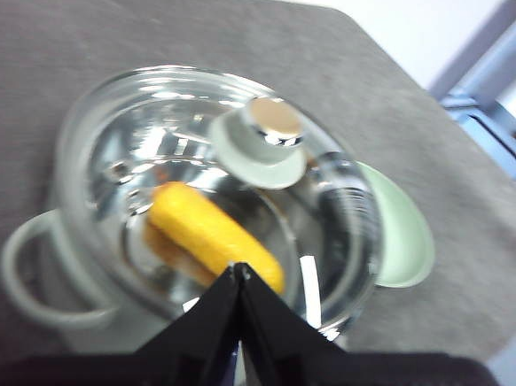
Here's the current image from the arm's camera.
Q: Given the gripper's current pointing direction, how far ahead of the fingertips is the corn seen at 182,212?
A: Approx. 0.187 m.
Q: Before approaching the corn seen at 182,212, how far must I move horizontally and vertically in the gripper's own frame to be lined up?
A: 0.046 m left; 0.056 m down.
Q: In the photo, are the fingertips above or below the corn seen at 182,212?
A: Below.
